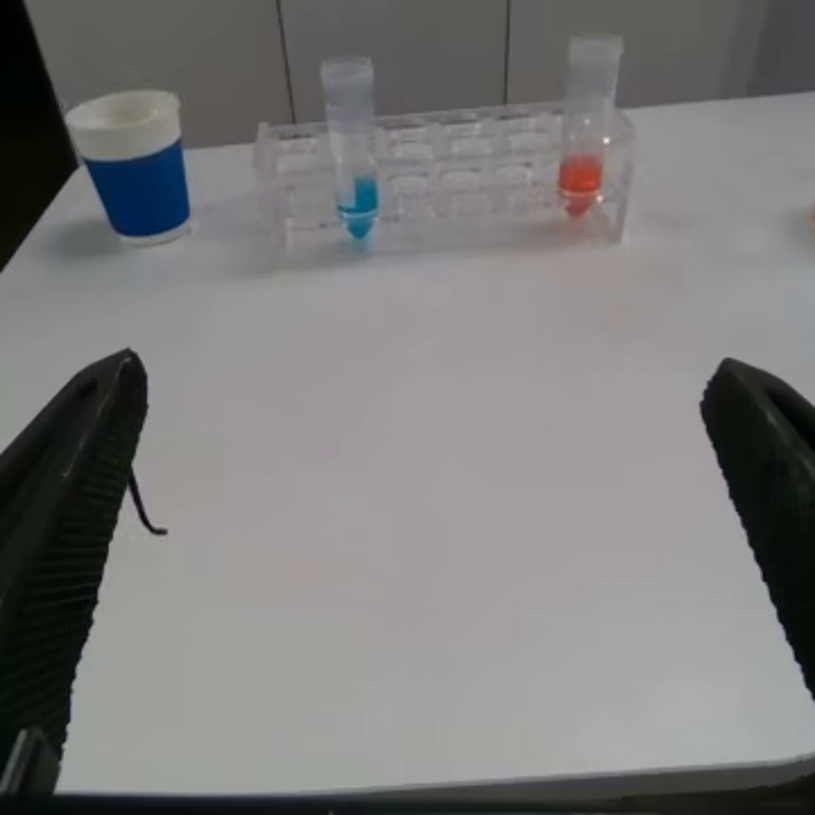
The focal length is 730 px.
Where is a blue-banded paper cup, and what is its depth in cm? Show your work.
Pixel: (125, 127)
Edge pixels: (120, 94), (136, 243)
Size in the image = sqrt((136 - 120)^2 + (243 - 94)^2) = 150 px
Physical size ≈ 10.7 cm
Distance from the camera = focal length * physical size / size in the image = 730 * 10.7 / 150 = 52.1 cm
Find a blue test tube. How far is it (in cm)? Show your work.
Pixel: (347, 71)
Edge pixels: (346, 57), (353, 236)
Size in the image = sqrt((353 - 346)^2 + (236 - 57)^2) = 179 px
Physical size ≈ 10.8 cm
Distance from the camera = focal length * physical size / size in the image = 730 * 10.8 / 179 = 44.0 cm
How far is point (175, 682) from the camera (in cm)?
27.3
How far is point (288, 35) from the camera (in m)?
1.27
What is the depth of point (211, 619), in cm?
29.3
